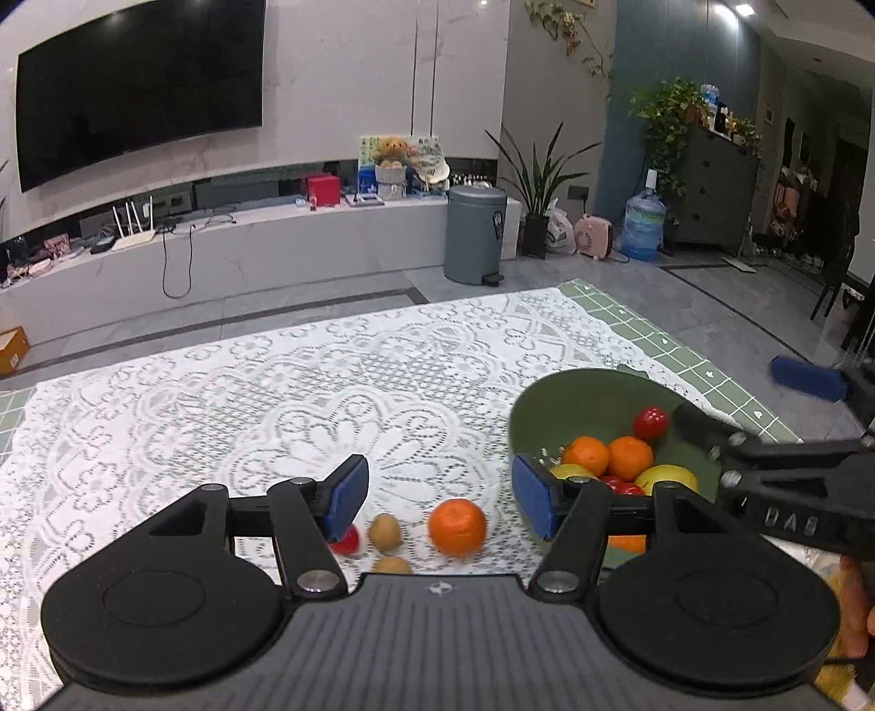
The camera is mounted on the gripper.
> To put the green bowl at (596,403) at the image centre by turning the camera, should the camera turn right or left?
Right
> The arm nudges the red fruit at (651,423) directly toward the orange at (457,524). In which image direction does the red fruit at (651,423) move, left or right?
Left
> Suppose the red fruit at (651,423) gets towed away from the orange at (457,524). Which side of the red fruit at (651,423) is at the front, right or left?
Right
